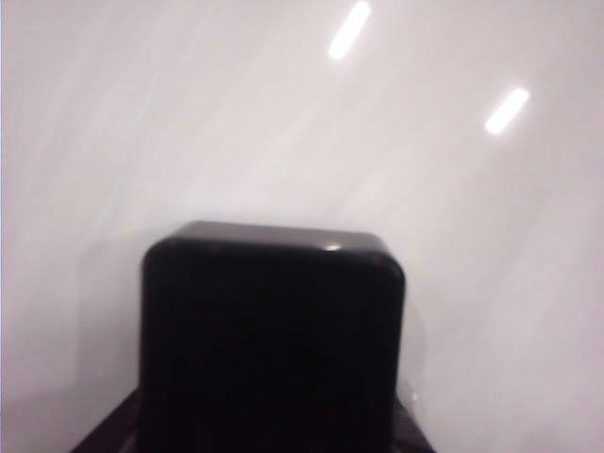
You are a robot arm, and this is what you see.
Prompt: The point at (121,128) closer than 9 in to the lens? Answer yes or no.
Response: yes

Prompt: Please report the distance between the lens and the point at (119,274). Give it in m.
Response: 0.105 m

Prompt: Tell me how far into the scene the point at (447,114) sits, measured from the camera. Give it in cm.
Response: 10.2 cm

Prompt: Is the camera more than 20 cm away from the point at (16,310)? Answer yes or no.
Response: no

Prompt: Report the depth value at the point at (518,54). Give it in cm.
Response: 10.3 cm

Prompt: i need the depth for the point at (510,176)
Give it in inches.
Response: 4.2 in

